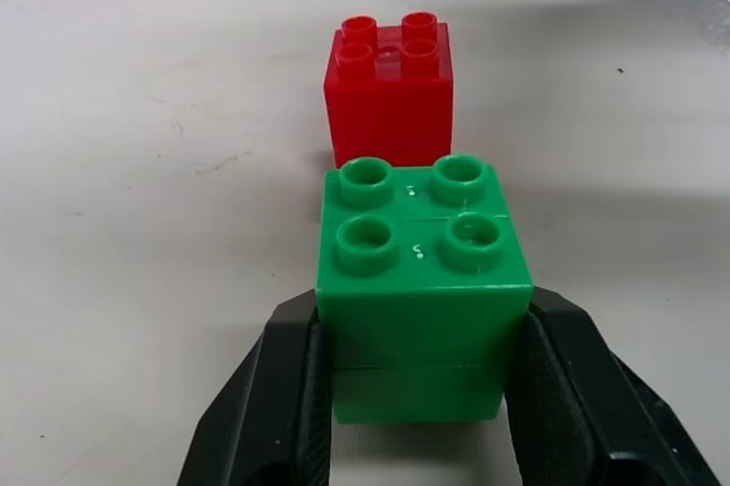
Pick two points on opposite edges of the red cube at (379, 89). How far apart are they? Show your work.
Actual span: about 3.2 cm
Opposite edges: (324, 89), (452, 89)
Span in pixels = 452 - 324 = 128 px
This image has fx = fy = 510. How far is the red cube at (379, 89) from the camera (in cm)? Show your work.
Depth = focal length * actual span / span in pixels = 510 * 3.2 / 128 = 12.8 cm
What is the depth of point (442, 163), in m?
0.095
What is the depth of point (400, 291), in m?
0.078
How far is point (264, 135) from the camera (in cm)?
18.0
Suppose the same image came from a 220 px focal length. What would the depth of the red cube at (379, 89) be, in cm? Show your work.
Depth = focal length * actual span / span in pixels = 220 * 3.2 / 128 = 5.5 cm
